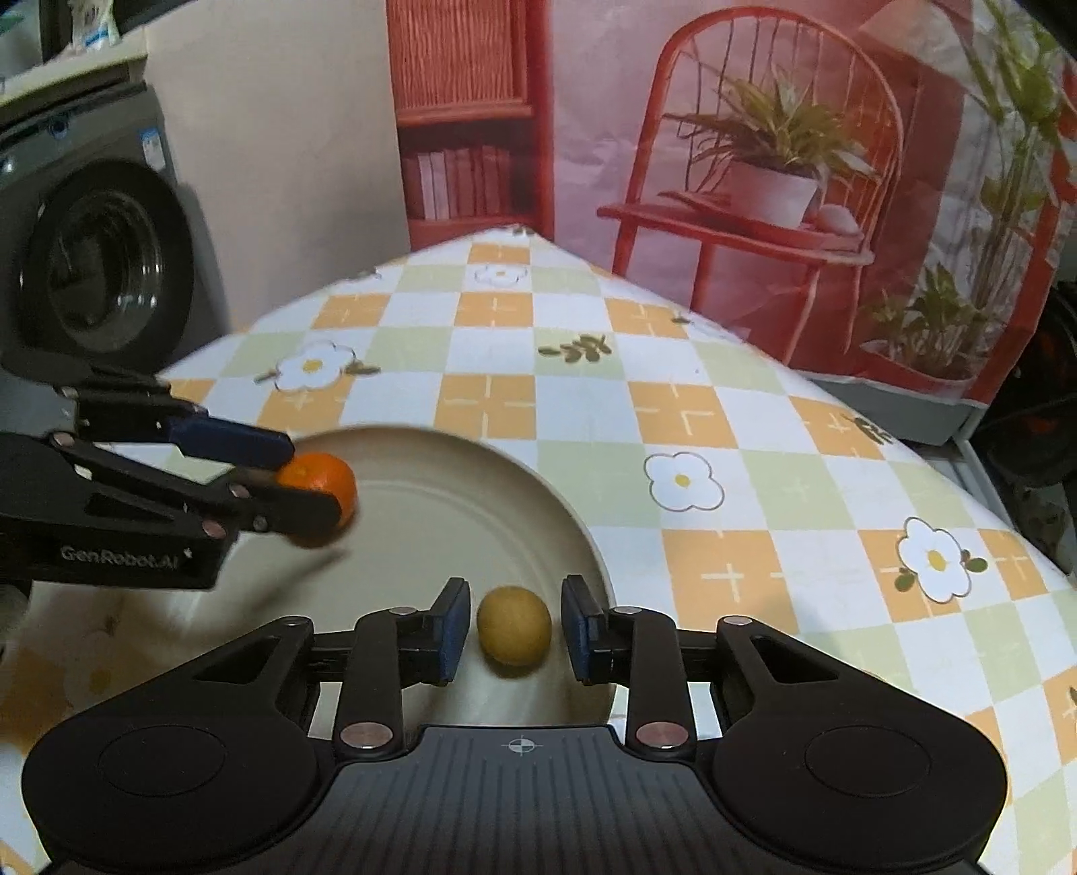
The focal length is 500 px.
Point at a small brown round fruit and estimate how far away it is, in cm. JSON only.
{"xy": [513, 621], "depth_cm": 16.1}
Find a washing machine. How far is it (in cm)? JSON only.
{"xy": [106, 290], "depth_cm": 79.2}
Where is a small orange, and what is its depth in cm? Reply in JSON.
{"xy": [320, 472], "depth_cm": 19.8}
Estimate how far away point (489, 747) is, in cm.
5.6
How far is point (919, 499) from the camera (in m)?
0.225
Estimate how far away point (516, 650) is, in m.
0.160
